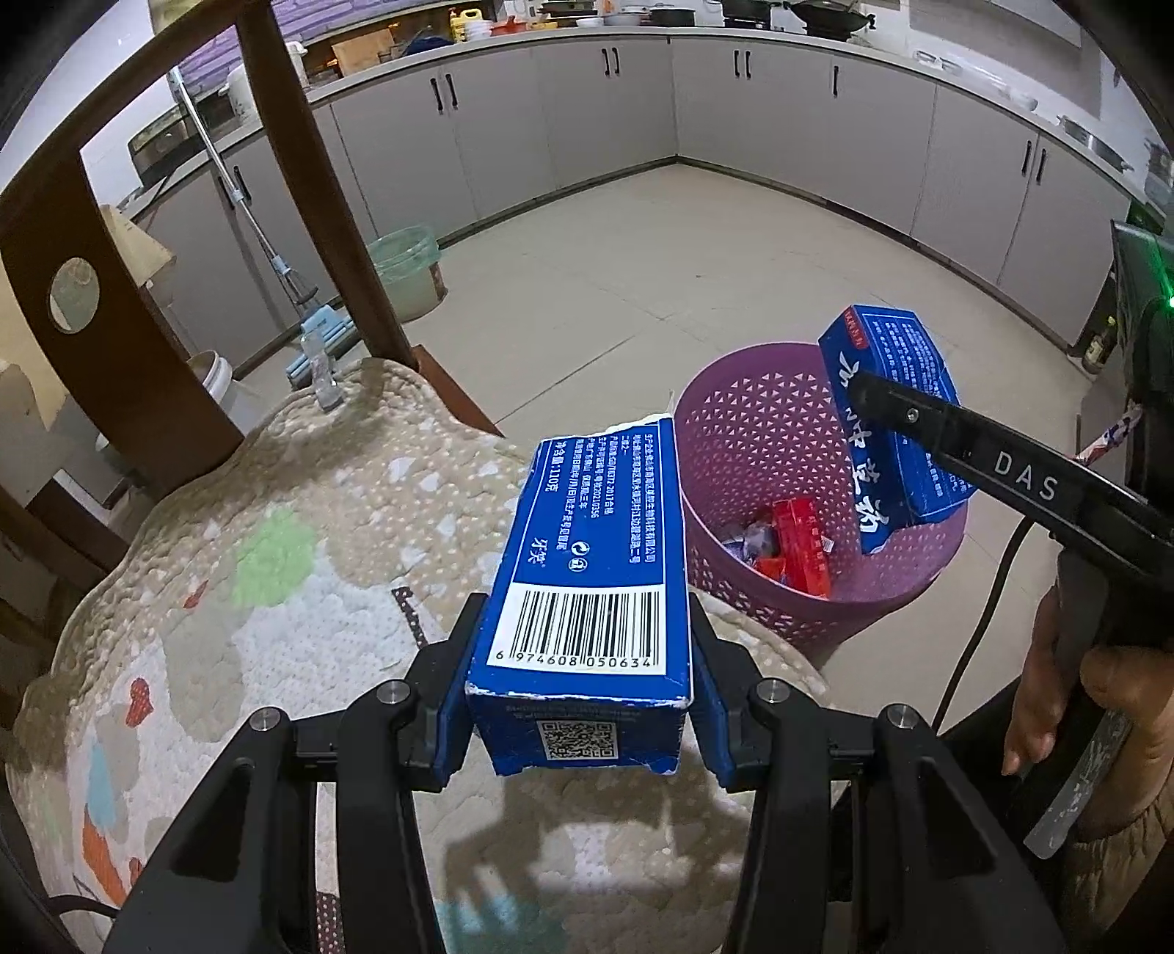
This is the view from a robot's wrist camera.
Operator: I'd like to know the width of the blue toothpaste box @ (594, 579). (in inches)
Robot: approx. 1.8 in
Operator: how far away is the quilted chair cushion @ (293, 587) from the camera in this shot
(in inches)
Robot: approx. 8.8 in
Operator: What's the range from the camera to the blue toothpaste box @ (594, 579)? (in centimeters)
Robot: approx. 10.5 cm
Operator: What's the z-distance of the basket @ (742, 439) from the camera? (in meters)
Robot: approx. 0.373 m
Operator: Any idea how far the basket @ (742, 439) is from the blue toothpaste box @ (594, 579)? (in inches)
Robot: approx. 12.1 in
